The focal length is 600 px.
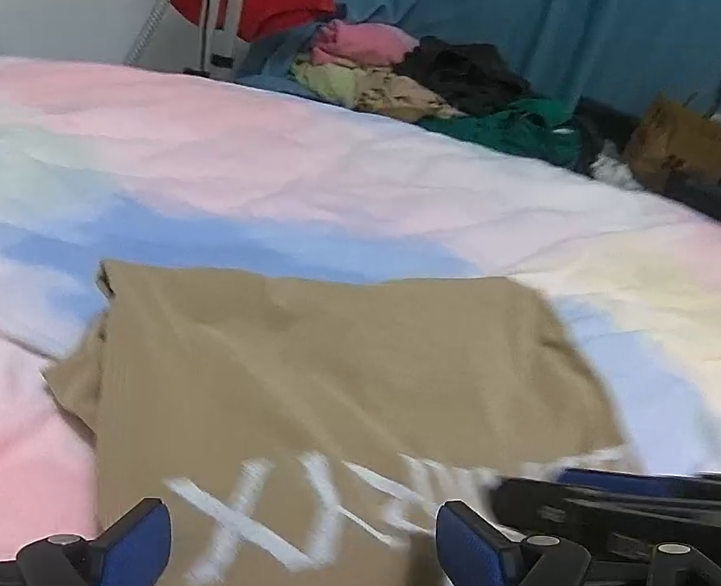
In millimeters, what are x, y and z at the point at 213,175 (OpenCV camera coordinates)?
(-107, -89, 435)

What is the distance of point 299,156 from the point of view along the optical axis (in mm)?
509

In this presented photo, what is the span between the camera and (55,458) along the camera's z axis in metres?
0.208

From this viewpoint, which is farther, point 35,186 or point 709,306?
point 709,306

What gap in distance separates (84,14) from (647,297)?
5.125 feet

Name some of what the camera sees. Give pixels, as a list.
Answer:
- tan T-shirt (341, 370)

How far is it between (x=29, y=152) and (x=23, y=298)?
0.587ft

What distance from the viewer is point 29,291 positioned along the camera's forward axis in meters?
0.276

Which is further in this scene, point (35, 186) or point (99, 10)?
point (99, 10)

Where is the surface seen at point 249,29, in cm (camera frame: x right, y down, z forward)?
(-22.9, -58.3, 121.9)

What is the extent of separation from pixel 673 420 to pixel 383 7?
135.9 cm

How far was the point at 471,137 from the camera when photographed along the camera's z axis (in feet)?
4.074

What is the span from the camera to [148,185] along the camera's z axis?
397 mm

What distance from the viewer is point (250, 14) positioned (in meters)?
1.190

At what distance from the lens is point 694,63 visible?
1671mm

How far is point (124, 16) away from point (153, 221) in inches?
54.74

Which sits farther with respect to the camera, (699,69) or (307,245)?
(699,69)

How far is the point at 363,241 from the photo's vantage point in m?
0.414
